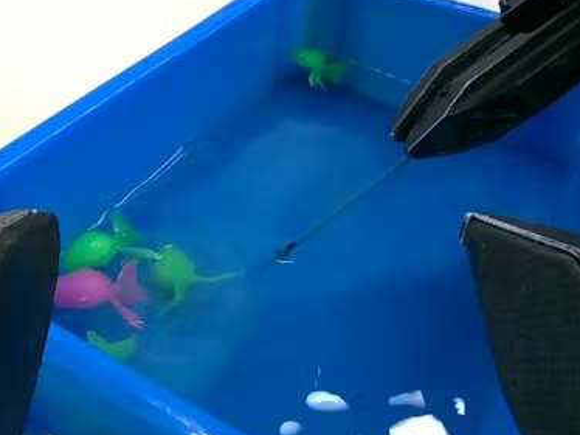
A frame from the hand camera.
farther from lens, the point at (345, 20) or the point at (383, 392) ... The point at (345, 20)
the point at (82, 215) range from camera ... 23 centimetres
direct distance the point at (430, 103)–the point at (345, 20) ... 14 centimetres
